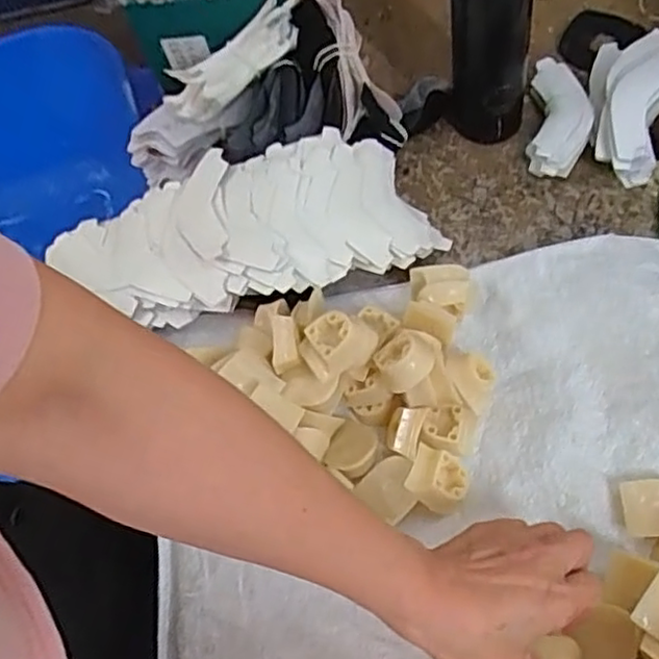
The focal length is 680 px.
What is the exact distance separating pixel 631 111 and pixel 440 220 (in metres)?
0.189

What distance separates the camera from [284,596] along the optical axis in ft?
1.501

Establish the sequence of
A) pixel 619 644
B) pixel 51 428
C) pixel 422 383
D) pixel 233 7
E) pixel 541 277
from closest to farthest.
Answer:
pixel 51 428
pixel 619 644
pixel 422 383
pixel 541 277
pixel 233 7

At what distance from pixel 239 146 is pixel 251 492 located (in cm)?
39.7

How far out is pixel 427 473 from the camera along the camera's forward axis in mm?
446

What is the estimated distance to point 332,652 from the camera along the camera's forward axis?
43.0 cm

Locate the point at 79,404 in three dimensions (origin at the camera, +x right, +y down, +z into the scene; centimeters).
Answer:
(-8.8, 2.8, 26.0)

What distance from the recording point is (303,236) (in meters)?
0.556

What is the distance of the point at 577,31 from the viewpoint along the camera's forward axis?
692 mm

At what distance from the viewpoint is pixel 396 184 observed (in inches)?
24.66

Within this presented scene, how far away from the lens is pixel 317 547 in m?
0.298

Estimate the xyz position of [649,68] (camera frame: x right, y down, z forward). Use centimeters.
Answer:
(28.5, -23.2, 59.2)

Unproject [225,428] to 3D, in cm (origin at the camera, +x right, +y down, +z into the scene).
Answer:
(-4.0, 4.0, 27.6)

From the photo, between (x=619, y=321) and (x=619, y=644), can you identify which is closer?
(x=619, y=644)

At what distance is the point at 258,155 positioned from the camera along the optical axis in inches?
23.73

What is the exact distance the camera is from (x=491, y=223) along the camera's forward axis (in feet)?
1.923

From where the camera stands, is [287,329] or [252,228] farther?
[252,228]

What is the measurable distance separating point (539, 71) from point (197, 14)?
0.311 meters

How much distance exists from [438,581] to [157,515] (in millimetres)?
137

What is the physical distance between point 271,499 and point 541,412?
0.887 feet

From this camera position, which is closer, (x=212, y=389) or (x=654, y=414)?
(x=212, y=389)

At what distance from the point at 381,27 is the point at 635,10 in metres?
0.262

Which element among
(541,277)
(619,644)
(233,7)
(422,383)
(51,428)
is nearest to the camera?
(51,428)
